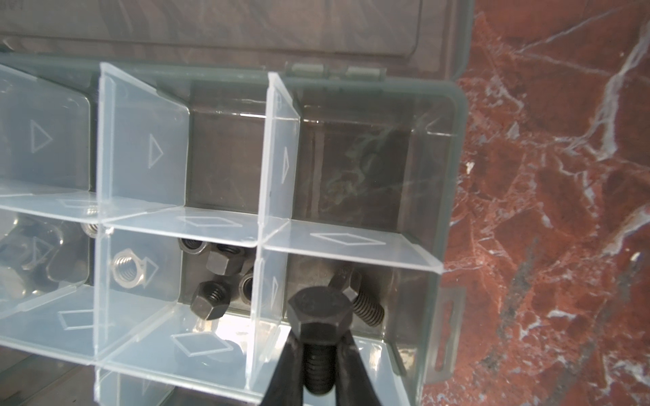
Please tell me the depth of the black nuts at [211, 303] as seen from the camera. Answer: Approximately 13.7 cm.
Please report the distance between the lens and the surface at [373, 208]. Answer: Maybe 14.2 cm.
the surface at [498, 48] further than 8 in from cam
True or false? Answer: False
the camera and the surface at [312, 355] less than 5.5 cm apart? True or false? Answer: False
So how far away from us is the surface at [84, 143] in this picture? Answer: It's 15.4 cm away.
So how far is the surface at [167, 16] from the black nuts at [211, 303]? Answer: The distance is about 17.2 cm.
